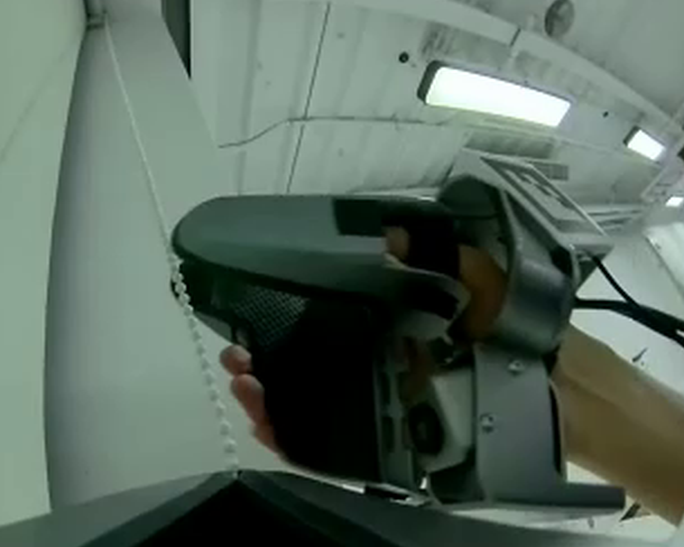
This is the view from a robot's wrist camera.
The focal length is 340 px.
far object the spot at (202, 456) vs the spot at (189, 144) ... The spot at (189, 144).
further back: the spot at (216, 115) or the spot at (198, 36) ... The spot at (216, 115).
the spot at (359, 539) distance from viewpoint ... 63 millimeters.
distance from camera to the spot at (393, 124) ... 2325 millimeters.
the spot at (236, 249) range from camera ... 106 millimeters.
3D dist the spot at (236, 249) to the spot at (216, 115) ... 1907 millimeters.
